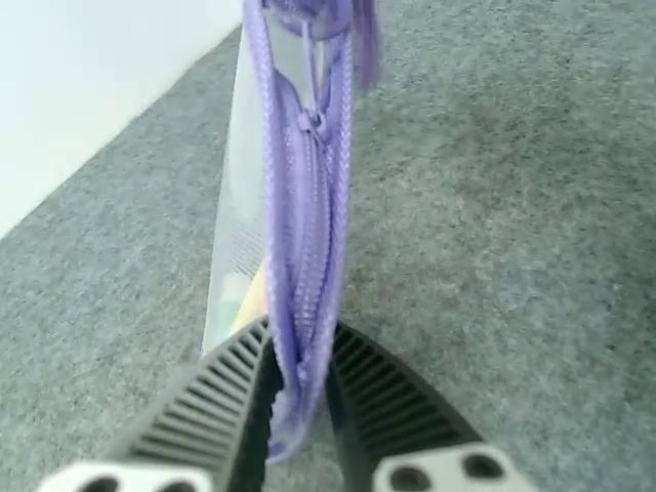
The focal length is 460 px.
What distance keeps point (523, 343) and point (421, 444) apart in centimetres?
18.0

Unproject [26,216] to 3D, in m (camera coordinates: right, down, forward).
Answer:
(-0.292, -0.029, 0.452)

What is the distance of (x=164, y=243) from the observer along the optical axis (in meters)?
0.369

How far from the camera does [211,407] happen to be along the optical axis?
9.2 cm

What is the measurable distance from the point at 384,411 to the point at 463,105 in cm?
31.4

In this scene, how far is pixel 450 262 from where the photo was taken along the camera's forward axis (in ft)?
0.923

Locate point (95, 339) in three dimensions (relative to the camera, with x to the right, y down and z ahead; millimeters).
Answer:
(-164, 66, 332)

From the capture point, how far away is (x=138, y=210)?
0.404 meters

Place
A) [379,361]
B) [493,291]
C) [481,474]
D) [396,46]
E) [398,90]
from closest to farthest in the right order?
[481,474] < [379,361] < [493,291] < [398,90] < [396,46]

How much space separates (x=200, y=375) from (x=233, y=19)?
1.790ft

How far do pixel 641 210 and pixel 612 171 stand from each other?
33mm

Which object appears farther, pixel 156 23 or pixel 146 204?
pixel 156 23

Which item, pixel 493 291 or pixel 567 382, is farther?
pixel 493 291

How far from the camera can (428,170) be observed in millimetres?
330

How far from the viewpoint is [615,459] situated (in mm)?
201

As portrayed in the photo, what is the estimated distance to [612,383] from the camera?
0.218 metres

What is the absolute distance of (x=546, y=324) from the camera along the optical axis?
0.243 metres
